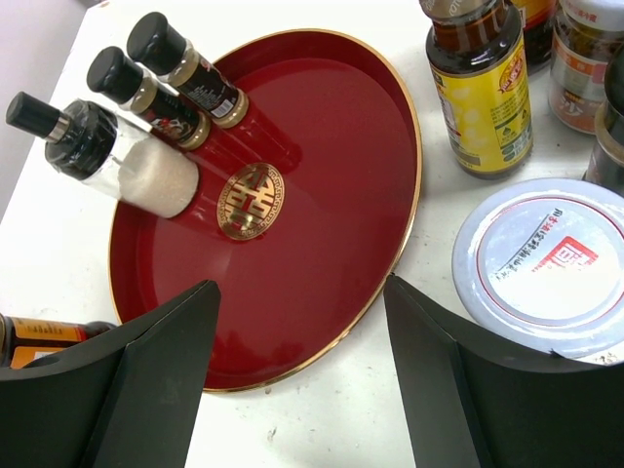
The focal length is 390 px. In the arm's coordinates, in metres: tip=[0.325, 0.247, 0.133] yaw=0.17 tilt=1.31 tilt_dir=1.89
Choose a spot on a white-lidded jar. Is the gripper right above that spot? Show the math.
White-lidded jar: at (546, 264)
Spot straight below the gripper: (391, 327)
Gap right in the image ≈ 0.084 m
Gap up in the image ≈ 0.000 m
Image right, in the arm's axes = (cos(yaw), sin(yaw)) = (cos(0.17), sin(0.17)) = (0.986, 0.169)
Image up, in the arm's axes = (-sin(yaw), cos(yaw)) = (-0.169, 0.986)
Move = gap right × image right + gap up × image up = 0.084 × (0.986, 0.169) + 0.000 × (-0.169, 0.986) = (0.083, 0.014) m
Target = tip + move = (0.325, 0.247) + (0.083, 0.014) = (0.408, 0.261) m
Length of the move = √(0.083² + 0.014²) = 0.084 m
Lined up (within 0.02 m)? 0.084 ≥ 0.02, so no
